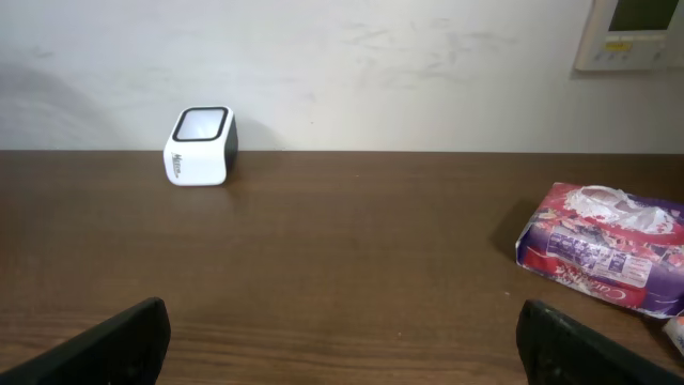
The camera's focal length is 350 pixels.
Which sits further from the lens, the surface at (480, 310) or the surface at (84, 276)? surface at (84, 276)
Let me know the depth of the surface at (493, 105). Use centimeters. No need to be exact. 58
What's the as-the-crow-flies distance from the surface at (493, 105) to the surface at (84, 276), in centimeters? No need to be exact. 61
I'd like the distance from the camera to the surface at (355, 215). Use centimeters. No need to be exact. 45
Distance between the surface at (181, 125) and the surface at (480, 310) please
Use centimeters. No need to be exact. 49
